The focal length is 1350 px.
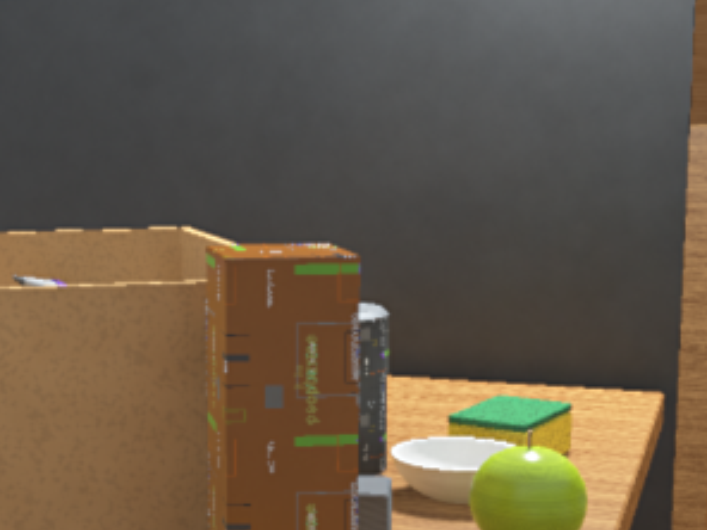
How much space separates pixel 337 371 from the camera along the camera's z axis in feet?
2.126

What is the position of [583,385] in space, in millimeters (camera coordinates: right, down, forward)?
(225, 119, 1360)

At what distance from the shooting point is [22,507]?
0.688 metres

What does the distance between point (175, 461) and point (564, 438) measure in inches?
16.72

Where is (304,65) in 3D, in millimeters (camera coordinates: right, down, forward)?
(-51, -205, 1405)

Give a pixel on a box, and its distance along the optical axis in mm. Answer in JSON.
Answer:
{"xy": [283, 440], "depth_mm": 645}

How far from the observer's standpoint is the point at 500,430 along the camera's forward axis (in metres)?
0.992

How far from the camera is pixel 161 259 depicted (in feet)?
3.534

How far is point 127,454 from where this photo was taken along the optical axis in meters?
0.704

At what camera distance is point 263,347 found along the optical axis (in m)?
0.638

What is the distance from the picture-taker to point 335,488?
654 millimetres

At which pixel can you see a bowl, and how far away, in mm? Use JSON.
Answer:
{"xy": [443, 454], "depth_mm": 969}

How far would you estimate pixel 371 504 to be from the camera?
776 mm

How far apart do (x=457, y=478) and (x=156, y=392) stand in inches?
10.15
